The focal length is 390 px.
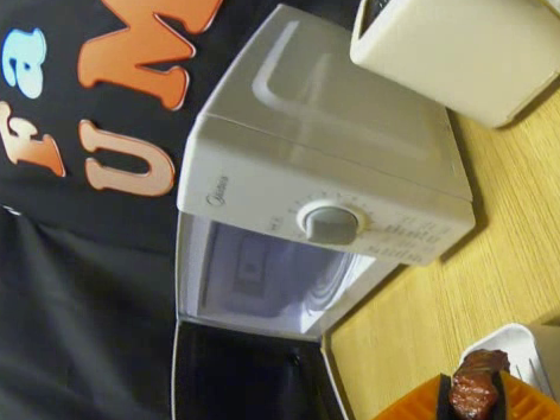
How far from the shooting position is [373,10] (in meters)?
0.325

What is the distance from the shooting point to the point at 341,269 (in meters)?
0.488

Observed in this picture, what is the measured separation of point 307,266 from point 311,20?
38.6 centimetres

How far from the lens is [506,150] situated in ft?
0.952

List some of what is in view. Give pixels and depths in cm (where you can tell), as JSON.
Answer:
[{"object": "open-doored microwave", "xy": [312, 157], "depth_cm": 26.7}, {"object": "white plate", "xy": [526, 356]}]

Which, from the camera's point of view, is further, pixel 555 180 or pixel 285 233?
pixel 285 233

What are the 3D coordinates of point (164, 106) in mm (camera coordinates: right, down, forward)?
(-291, -259, 851)

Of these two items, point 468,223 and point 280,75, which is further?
point 280,75

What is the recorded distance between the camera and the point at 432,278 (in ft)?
1.152

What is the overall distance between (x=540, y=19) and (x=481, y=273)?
0.804 feet

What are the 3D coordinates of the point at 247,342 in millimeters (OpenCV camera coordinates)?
(-62, 212, 545)

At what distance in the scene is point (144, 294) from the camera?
1.254 meters

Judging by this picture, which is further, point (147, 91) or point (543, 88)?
point (147, 91)

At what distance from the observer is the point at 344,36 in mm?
432

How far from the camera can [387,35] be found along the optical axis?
24.3 cm

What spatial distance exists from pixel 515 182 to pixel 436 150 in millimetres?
81

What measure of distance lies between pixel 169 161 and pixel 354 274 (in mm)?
716

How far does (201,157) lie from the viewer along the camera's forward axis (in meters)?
0.254
